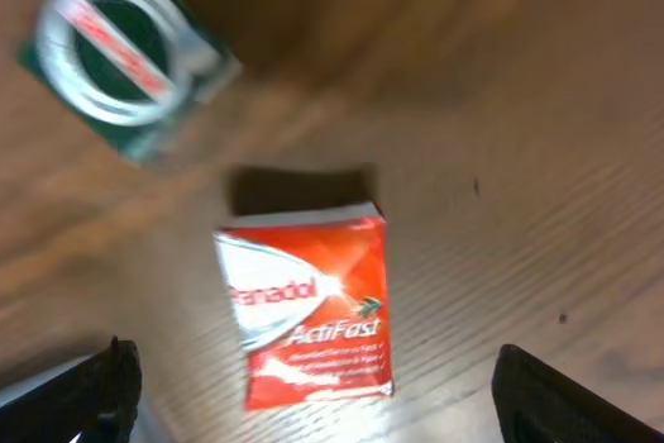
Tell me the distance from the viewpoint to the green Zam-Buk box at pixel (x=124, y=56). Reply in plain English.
The distance between the lens and the green Zam-Buk box is 16.2 centimetres.
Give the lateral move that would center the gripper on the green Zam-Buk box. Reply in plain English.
The left-right offset of the green Zam-Buk box with respect to the end effector is 7.7 centimetres to the left.
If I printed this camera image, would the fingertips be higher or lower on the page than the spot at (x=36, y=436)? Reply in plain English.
In the camera image, the fingertips appear higher than the spot at (x=36, y=436).
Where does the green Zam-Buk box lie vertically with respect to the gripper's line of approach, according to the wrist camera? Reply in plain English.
On the wrist cam picture, the green Zam-Buk box is away from where the fingers aim, vertically, by 6.5 centimetres up.
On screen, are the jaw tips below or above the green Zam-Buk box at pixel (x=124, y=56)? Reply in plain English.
In the picture, the jaw tips are below the green Zam-Buk box at pixel (x=124, y=56).
